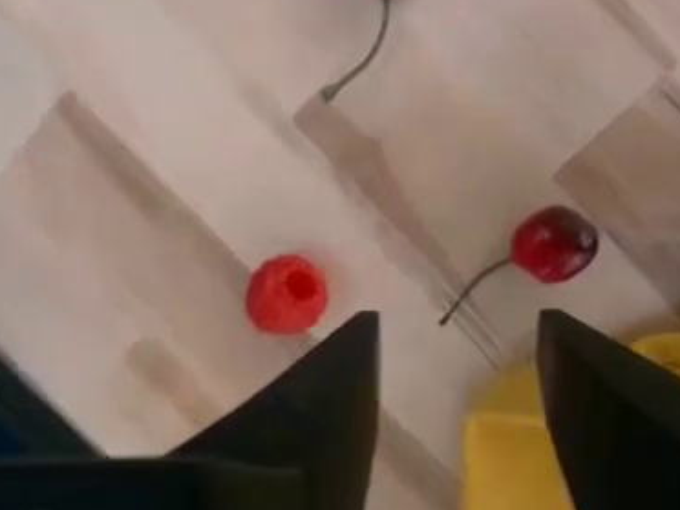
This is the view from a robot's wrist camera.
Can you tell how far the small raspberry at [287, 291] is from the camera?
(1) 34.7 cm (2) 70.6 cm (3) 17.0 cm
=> 3
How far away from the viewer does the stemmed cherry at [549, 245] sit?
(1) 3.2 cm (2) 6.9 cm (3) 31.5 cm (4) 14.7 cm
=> 4
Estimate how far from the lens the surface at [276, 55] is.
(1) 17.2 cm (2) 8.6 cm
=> 1
